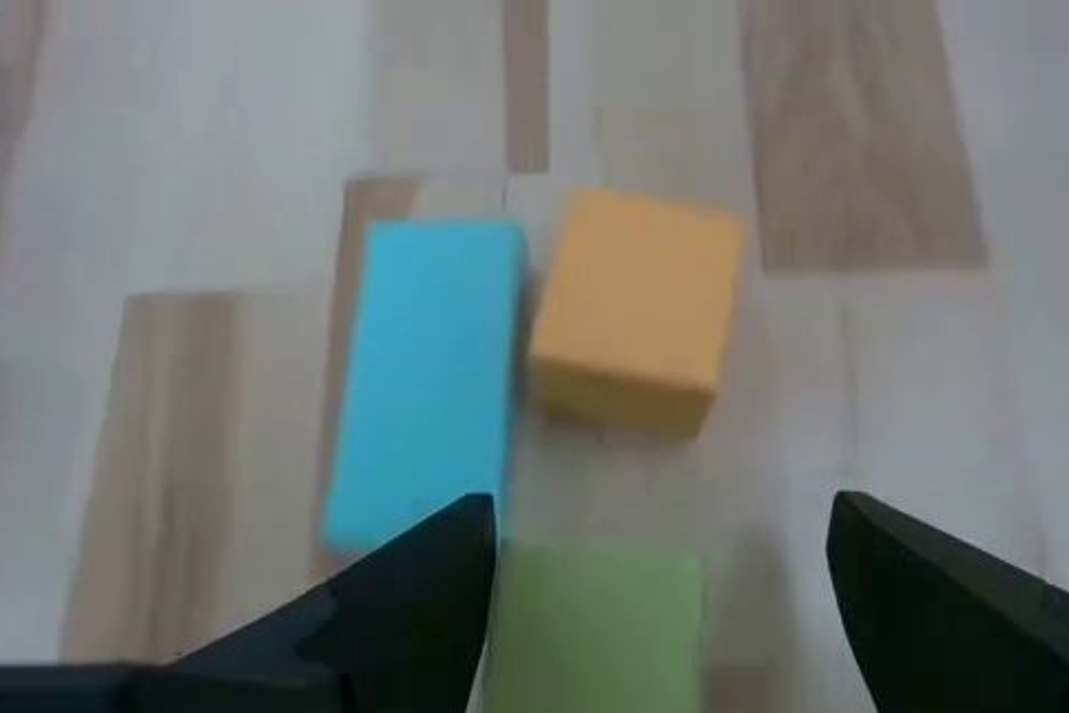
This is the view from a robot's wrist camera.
Tell me the width of the orange cube @ [636, 300] in the real world. A rough figure will do. Tell me briefly.

That'd be about 3cm.

Which is farther from the spot the photo was taken from, the green cube @ [594, 660] or the blue bar? Tell me briefly.

the blue bar

What's the as-the-crow-flies distance from the green cube @ [594, 660] to the orange cube @ [636, 300]? A rough figure will do. Tell me briefly.

About 5cm.

